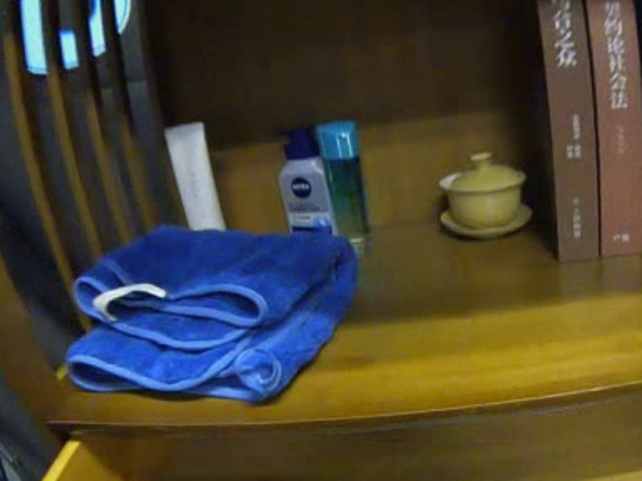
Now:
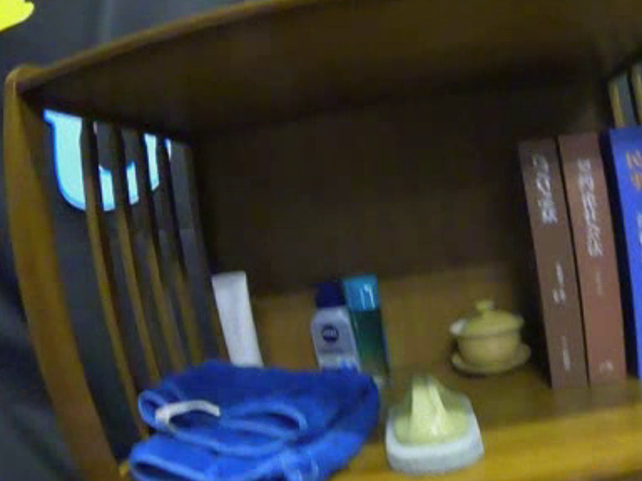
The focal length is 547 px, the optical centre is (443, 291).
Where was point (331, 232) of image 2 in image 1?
[306, 77]
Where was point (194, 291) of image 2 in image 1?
[145, 150]
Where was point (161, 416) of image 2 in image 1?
[99, 305]
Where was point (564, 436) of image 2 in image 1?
[569, 328]
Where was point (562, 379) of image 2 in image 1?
[570, 250]
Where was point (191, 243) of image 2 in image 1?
[141, 97]
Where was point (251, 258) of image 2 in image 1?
[212, 106]
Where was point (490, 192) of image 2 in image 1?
[495, 35]
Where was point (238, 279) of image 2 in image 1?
[195, 131]
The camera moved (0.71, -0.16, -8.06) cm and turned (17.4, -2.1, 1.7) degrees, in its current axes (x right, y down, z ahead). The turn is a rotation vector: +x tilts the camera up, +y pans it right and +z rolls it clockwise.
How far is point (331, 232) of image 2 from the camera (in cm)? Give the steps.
Match in image 1: (306, 77)
Lens distortion: too large to triangulate
Depth by eye ≈ 65.9 cm
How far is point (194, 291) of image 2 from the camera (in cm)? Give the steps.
Match in image 1: (145, 150)
Lens distortion: too large to triangulate
Depth by eye ≈ 58.5 cm
